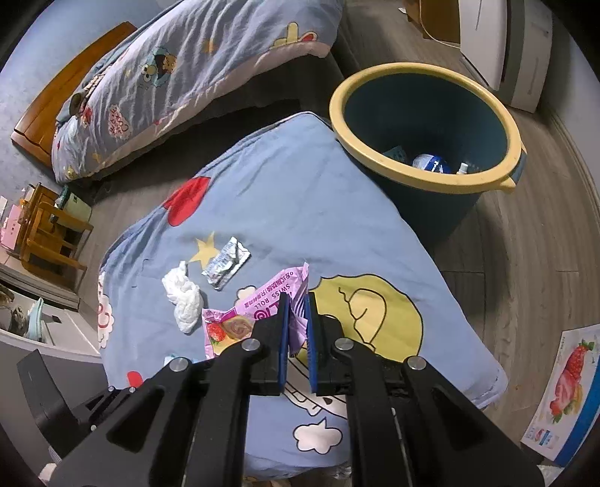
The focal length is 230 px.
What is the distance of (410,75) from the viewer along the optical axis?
26.3 cm

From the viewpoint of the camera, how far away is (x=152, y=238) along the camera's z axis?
0.315 m

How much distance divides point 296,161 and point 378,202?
4.56 inches

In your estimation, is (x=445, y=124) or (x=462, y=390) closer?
(x=462, y=390)

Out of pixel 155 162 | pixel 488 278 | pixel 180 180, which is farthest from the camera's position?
pixel 155 162

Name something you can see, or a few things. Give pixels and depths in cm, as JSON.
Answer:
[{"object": "pink snack wrapper", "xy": [258, 310], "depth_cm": 13.7}, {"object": "yellow-rimmed bucket", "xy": [423, 113], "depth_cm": 32.0}]

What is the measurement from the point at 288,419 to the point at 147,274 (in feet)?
0.934

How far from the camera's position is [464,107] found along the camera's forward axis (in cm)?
24.9

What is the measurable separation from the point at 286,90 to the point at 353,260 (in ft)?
1.504

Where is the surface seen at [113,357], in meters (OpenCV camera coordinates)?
(-0.317, 0.193, 0.266)

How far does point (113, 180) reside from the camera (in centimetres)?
108.3

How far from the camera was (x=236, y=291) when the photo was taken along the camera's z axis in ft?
0.793

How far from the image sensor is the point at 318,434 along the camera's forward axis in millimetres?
155

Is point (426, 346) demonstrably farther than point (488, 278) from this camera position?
No

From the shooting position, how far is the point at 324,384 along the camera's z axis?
0.061 metres

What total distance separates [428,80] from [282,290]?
15.40 inches

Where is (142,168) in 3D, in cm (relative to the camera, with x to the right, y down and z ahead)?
(-78.0, -38.9, 92.9)

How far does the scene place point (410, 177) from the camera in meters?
0.189
